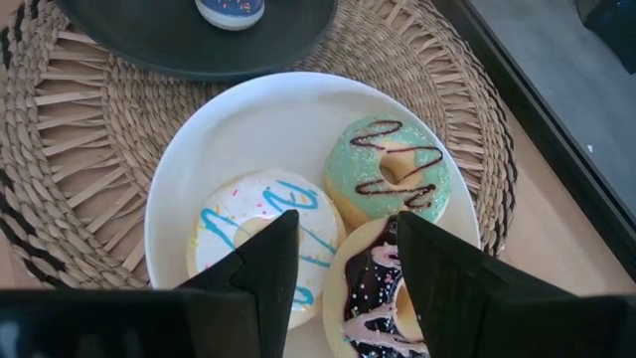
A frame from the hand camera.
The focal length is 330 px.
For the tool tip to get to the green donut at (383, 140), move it three centimetres right, one centimetre up and ten centimetres forward.
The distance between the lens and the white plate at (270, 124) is twenty-two centimetres.
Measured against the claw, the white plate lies left.
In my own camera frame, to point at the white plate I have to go up.
